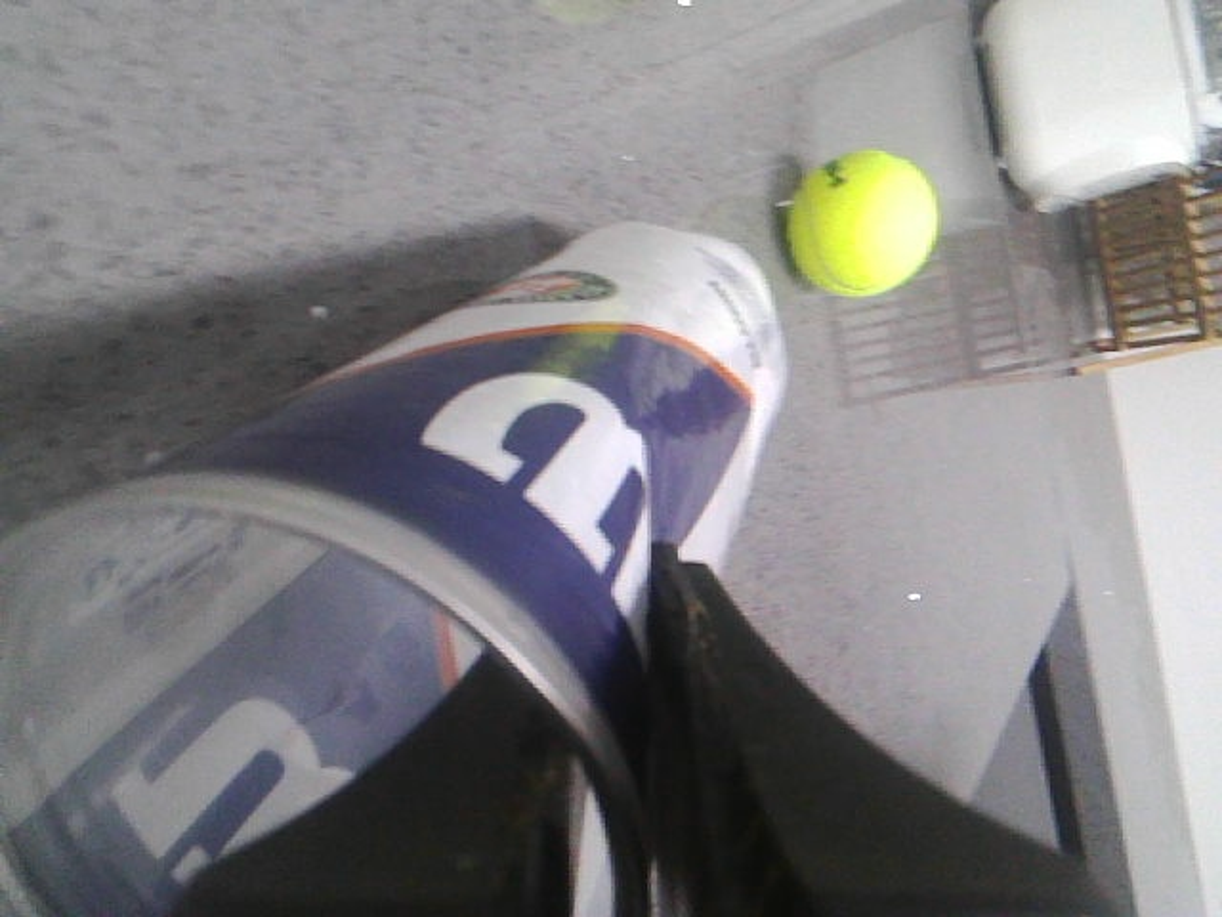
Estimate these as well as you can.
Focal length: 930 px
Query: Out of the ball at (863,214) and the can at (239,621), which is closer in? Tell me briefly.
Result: It looks like the can is nearer.
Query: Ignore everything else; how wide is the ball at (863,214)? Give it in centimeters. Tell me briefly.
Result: About 6.5 cm, judging by the image.
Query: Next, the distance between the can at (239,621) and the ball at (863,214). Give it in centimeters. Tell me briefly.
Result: Just about 33.4 cm.
